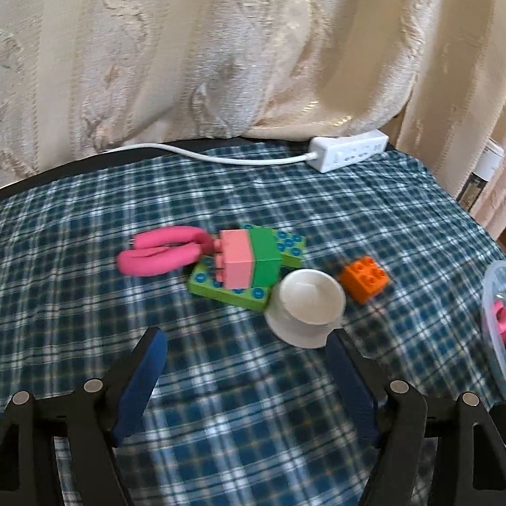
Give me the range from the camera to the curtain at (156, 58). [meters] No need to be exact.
0.25 meters from the camera.

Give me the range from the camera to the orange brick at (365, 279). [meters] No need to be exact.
0.21 meters from the camera.

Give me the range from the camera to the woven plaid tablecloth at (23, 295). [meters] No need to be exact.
0.19 meters from the camera.

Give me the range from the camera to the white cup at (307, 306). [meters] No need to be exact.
0.19 meters from the camera.

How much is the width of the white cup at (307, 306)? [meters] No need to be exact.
That'd be about 0.06 meters.

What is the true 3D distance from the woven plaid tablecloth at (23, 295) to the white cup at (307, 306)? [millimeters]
Roughly 250 millimeters in a straight line.

